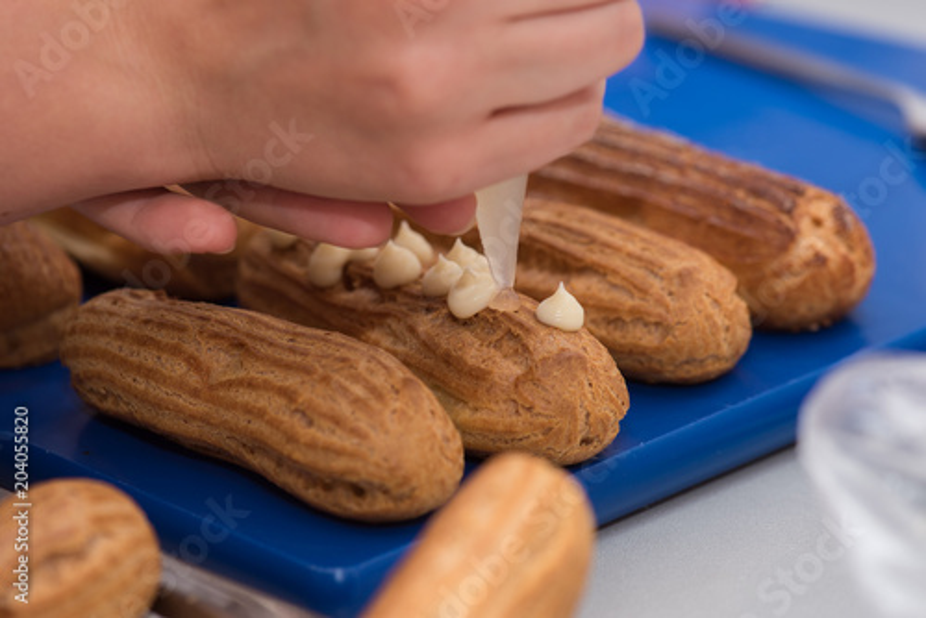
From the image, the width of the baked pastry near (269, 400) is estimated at 4 cm.
